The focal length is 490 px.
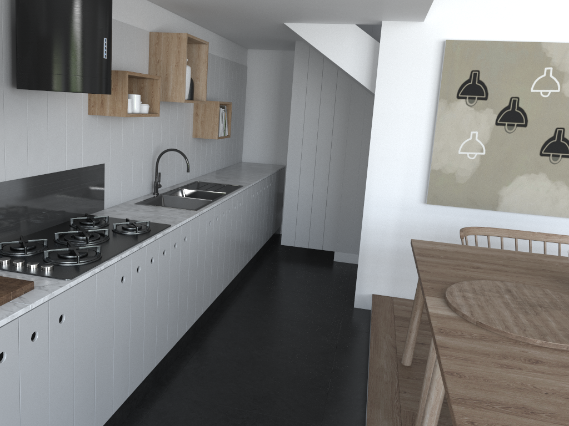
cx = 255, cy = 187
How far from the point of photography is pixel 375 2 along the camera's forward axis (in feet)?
10.2

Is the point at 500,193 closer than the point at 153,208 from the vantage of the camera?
No

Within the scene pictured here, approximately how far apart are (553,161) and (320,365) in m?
2.19

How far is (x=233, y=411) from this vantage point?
2.60 m

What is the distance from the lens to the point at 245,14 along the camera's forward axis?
12.3 ft

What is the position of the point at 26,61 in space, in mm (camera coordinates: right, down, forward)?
(-990, -541, 2113)

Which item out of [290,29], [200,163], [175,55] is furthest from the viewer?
[200,163]

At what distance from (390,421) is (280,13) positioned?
2786mm

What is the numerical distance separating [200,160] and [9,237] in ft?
8.44

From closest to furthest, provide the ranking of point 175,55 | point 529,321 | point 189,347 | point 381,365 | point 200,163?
1. point 529,321
2. point 381,365
3. point 189,347
4. point 175,55
5. point 200,163

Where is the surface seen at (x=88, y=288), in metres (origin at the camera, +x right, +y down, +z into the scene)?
(-0.68, 0.42, 2.01)

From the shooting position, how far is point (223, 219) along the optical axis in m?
3.76

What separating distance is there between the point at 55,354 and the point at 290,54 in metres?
4.82

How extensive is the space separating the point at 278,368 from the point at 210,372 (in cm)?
42

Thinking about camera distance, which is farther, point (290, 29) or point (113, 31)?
point (290, 29)

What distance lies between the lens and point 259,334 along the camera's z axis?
11.4ft

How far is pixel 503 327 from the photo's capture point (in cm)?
166

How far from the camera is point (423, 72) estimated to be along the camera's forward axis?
3.68 meters

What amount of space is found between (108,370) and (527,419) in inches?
67.7

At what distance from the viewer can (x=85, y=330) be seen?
2018mm

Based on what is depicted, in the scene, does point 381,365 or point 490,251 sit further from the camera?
point 381,365

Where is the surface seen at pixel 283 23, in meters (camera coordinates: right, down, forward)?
(0.22, -1.35, 4.04)

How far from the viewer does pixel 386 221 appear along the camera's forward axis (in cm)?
391
